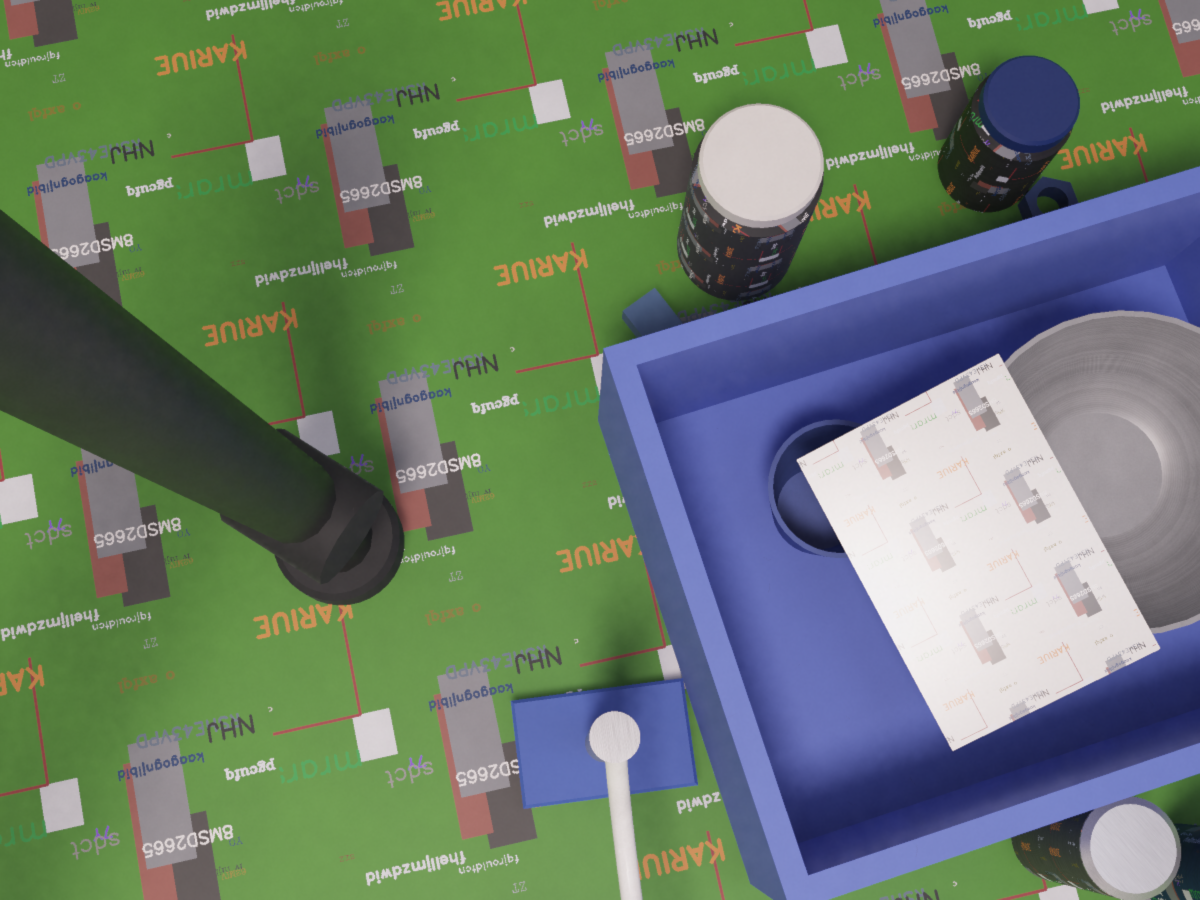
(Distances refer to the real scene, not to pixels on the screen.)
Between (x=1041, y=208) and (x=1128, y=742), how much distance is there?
35.3 cm

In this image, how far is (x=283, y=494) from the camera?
0.66 metres

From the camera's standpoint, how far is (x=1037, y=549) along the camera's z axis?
794 mm

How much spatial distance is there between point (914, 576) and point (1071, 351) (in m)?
0.16

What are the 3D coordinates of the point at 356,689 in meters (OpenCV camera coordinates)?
(-0.150, 0.147, 0.917)

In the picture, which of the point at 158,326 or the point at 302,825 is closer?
the point at 302,825

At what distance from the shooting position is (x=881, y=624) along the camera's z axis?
3.046 feet

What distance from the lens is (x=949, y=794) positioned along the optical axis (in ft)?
2.94

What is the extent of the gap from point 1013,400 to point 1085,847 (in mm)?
236

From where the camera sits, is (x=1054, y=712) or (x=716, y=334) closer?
(x=716, y=334)

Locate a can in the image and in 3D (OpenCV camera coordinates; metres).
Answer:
(1106, 850), at (0.263, 0.208, 0.776)

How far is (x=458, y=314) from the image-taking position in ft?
3.17

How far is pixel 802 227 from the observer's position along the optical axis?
2.844ft

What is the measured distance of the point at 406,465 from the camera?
0.95 metres

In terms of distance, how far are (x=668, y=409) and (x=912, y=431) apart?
0.17 m

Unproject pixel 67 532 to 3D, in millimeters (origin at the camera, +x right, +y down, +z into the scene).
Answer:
(-333, 52, 934)

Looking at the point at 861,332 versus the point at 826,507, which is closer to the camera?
the point at 826,507

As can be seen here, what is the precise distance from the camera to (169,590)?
0.93 meters
